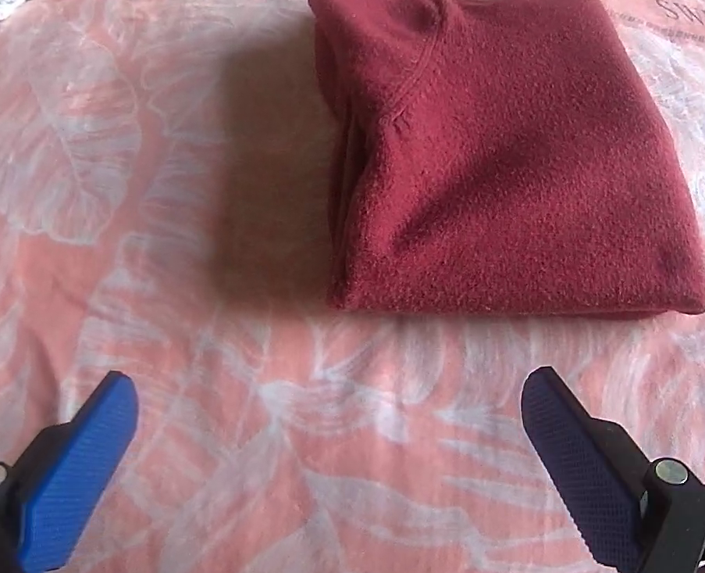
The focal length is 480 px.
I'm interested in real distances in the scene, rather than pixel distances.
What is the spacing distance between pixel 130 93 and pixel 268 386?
0.255 meters

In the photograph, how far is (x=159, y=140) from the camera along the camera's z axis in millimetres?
305

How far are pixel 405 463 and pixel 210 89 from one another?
28.8 centimetres

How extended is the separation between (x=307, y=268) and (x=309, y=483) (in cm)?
11.7

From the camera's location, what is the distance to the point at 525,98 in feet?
0.852

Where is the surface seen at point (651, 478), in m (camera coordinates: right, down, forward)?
(0.053, 0.035, 0.068)

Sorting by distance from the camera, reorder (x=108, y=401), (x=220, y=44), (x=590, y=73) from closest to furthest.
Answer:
(x=108, y=401)
(x=590, y=73)
(x=220, y=44)

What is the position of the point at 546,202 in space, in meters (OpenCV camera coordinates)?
(0.101, -0.042, 0.231)

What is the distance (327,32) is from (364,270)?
0.170 meters

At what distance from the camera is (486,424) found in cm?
23.4

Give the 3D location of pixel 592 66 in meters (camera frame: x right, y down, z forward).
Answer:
(0.161, -0.140, 0.264)

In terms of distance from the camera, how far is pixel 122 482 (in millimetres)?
213

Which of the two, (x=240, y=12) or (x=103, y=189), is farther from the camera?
(x=240, y=12)

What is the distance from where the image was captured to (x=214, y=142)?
0.305m

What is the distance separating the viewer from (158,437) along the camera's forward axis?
225mm

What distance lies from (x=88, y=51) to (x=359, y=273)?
348 mm

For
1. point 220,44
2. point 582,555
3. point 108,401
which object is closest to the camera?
point 108,401

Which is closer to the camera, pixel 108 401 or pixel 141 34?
pixel 108 401

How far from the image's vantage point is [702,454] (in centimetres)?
22.1

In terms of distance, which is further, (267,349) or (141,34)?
(141,34)

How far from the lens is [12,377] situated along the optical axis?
23.2 cm

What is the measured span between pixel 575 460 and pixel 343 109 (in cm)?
22.8

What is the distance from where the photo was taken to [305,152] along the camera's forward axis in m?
0.303
